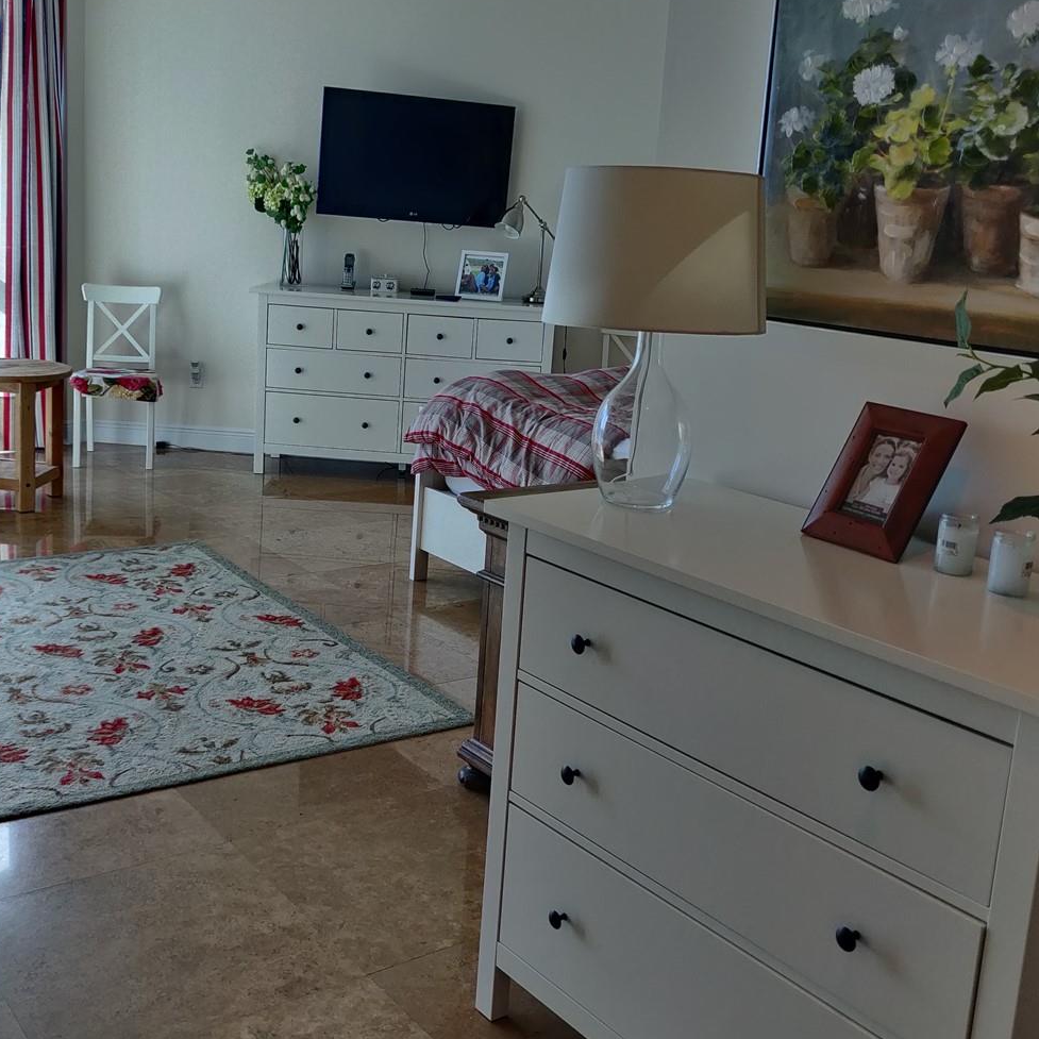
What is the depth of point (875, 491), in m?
1.90
